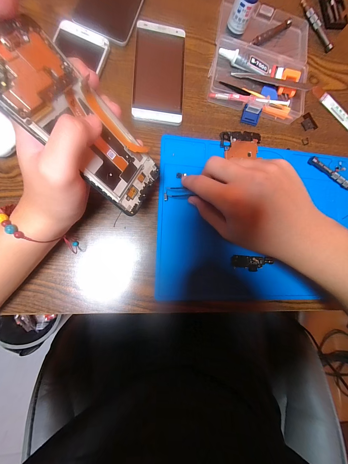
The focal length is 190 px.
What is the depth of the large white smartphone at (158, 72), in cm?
27.1
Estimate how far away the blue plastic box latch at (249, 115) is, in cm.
29.1
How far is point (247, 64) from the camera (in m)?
0.282
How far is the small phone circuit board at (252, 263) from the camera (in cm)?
27.8
